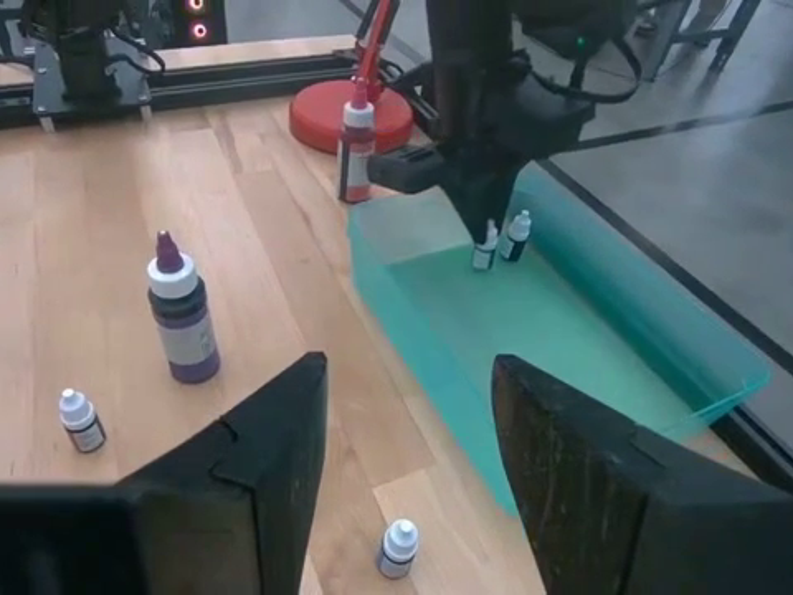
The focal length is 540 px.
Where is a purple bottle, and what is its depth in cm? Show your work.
Pixel: (177, 286)
Edge pixels: (153, 312), (205, 302)
Size in pixels = sqrt((205 - 153)^2 + (312 - 302)^2) = 53 px
Physical size ≈ 3.1 cm
Depth = focal length * physical size / size in pixels = 540 * 3.1 / 53 = 31.6 cm
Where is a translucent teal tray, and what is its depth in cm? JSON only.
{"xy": [579, 308], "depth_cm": 45.1}
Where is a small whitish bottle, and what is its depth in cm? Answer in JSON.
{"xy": [83, 423], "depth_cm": 31.6}
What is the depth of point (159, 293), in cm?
31.8
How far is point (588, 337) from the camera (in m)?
0.429
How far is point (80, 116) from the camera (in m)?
0.609
